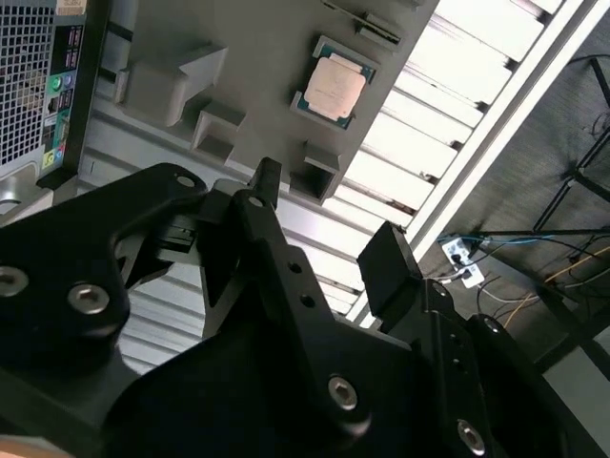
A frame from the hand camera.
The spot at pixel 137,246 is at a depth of 0.088 m.
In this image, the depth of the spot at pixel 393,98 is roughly 0.339 m.
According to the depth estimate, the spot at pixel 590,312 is 1.494 m from the camera.
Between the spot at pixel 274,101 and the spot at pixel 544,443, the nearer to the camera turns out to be the spot at pixel 544,443.
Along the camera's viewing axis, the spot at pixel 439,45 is 0.317 m out.
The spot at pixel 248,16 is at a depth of 0.303 m.
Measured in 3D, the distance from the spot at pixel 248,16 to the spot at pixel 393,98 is 0.141 m.
